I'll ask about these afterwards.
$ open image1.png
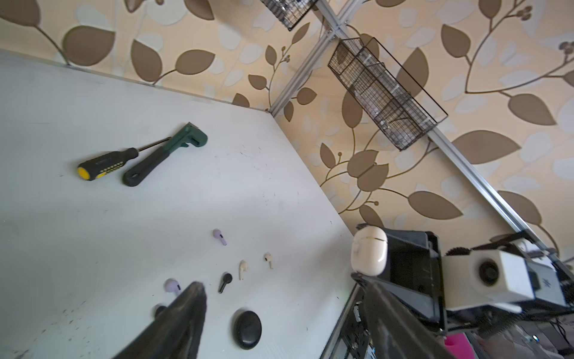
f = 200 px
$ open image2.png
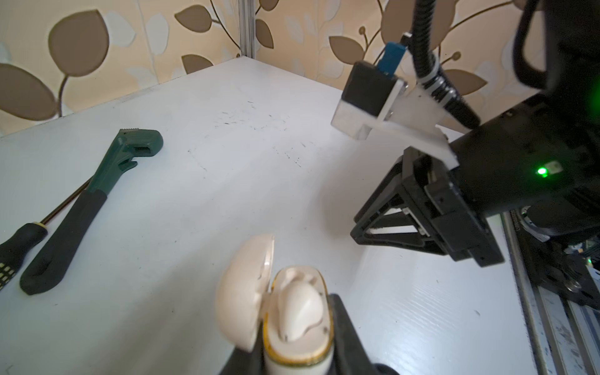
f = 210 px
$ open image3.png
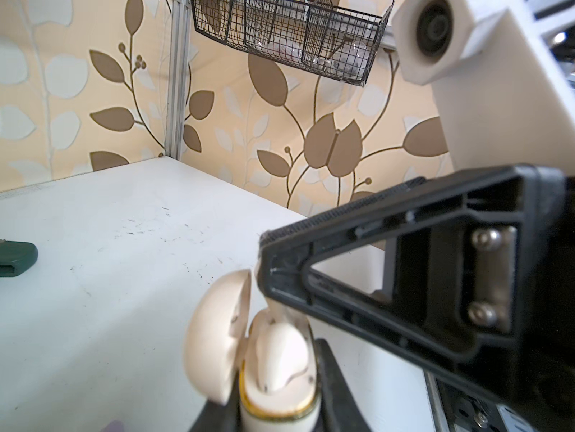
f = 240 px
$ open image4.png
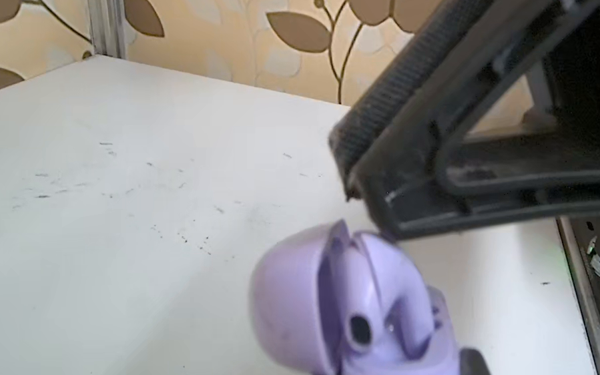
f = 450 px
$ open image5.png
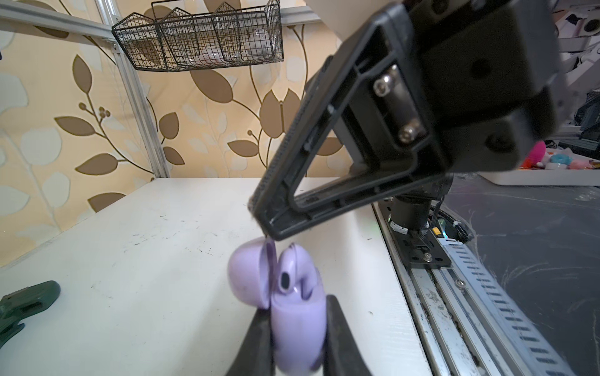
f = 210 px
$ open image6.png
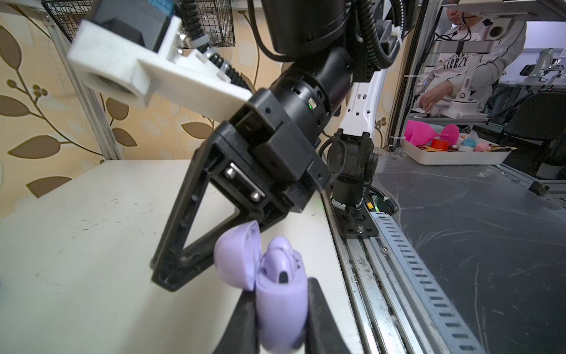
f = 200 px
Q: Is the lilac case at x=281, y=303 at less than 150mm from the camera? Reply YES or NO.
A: YES
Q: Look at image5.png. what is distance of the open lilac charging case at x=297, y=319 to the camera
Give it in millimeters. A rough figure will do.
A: 67mm
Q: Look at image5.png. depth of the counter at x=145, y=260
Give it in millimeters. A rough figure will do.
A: 379mm
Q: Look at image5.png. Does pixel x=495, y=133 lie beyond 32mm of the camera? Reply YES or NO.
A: YES
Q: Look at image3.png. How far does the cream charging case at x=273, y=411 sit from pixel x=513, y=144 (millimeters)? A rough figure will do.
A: 117mm
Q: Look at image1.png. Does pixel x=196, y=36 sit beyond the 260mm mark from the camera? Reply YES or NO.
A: YES
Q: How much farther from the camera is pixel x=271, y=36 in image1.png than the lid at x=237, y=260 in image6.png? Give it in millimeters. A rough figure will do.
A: 577mm
